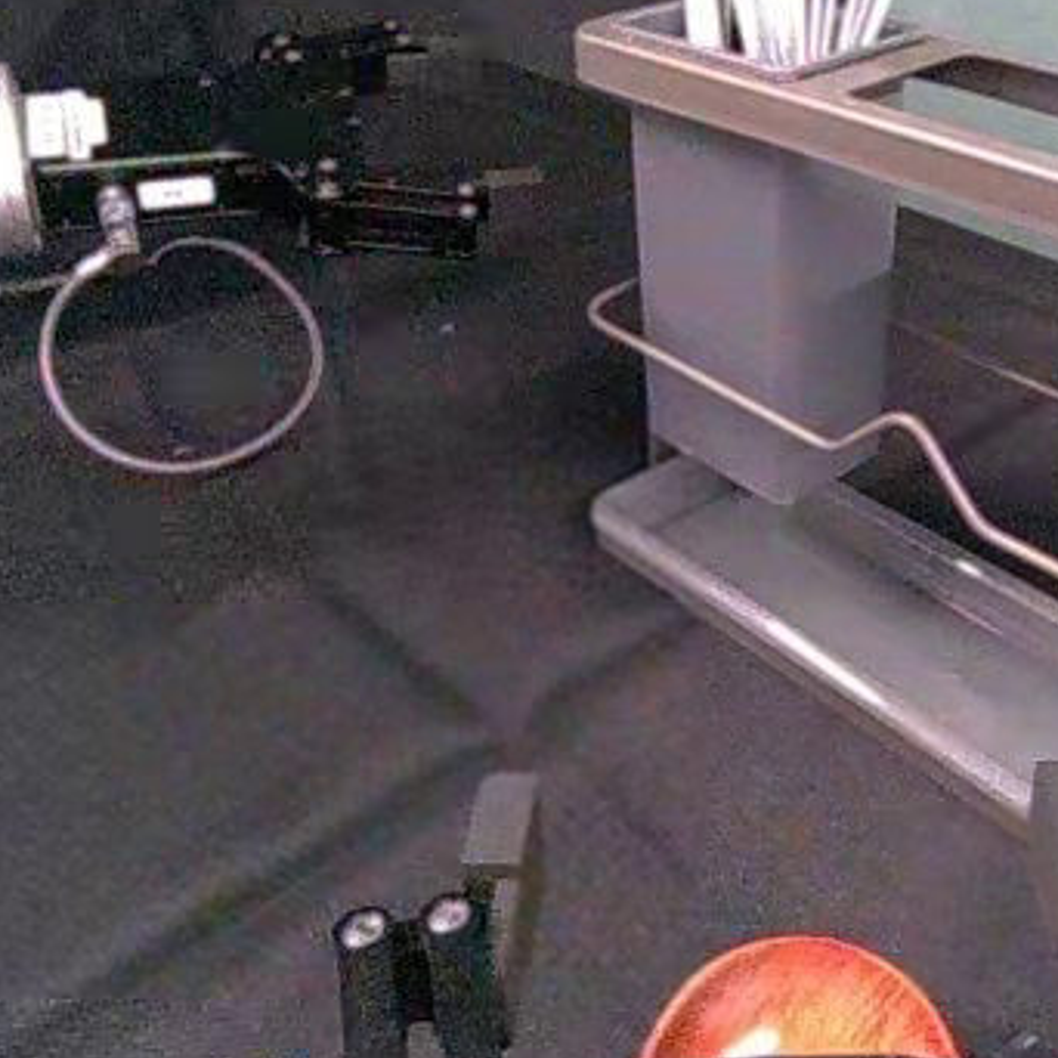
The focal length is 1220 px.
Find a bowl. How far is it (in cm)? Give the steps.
Pixel: (799, 1006)
Edges: (662, 1011), (925, 996)
Apparent size = sqrt((925 - 662)^2 + (1011 - 996)^2) = 263 px
True size: about 5.0 cm
Depth = focal length * true size / apparent size = 1220 * 5.0 / 263 = 23.2 cm
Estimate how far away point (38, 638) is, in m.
0.367
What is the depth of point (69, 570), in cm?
39.2
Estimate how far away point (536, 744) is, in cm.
32.6
